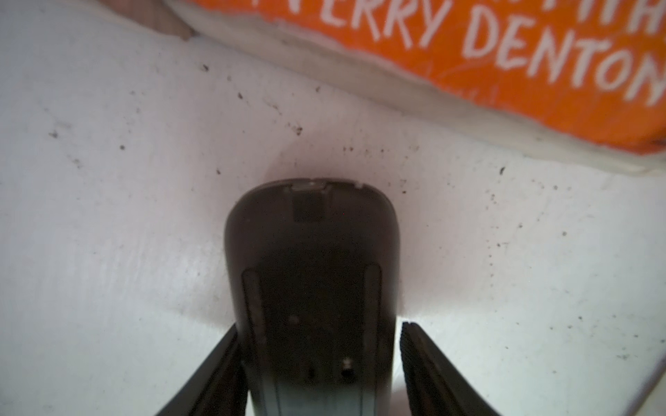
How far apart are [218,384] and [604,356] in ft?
0.62

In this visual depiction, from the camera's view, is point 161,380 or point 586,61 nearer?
point 586,61

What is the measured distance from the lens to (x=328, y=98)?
7.7cm

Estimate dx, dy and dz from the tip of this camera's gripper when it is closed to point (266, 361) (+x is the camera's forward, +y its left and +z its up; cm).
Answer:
(-2.4, 2.1, 0.5)

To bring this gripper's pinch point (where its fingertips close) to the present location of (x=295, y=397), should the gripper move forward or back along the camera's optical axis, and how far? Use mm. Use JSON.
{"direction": "back", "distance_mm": 20}

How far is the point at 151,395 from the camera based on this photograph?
104 mm

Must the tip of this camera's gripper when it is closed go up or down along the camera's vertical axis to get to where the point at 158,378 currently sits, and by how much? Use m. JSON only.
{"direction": "down", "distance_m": 0.021}

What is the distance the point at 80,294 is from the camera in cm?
8.8

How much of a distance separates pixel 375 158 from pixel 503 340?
108mm

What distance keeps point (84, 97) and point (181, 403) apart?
0.09 meters

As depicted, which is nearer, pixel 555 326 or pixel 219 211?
pixel 219 211

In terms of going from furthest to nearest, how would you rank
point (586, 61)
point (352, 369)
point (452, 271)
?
point (452, 271) > point (352, 369) > point (586, 61)

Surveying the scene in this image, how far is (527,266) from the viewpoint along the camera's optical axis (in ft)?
0.34

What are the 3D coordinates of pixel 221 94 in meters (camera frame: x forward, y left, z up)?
(0.074, 0.036, 0.033)

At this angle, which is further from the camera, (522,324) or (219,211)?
(522,324)

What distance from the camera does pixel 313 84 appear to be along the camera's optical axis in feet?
0.25

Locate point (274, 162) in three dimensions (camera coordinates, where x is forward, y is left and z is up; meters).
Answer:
(0.081, 0.021, 0.014)

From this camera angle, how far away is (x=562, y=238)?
0.332ft

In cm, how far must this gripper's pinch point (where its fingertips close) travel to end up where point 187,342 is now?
6.2

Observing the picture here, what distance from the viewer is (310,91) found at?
76mm

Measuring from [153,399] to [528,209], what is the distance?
0.592 ft

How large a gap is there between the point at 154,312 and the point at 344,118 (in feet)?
0.34

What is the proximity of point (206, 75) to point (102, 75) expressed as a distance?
3.0 cm

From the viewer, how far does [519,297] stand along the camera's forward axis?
108mm

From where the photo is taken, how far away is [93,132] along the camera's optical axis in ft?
0.24

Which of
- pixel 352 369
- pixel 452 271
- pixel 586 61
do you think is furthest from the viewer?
pixel 452 271

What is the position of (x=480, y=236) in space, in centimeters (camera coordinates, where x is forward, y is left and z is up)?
(9.7, -6.1, -1.3)
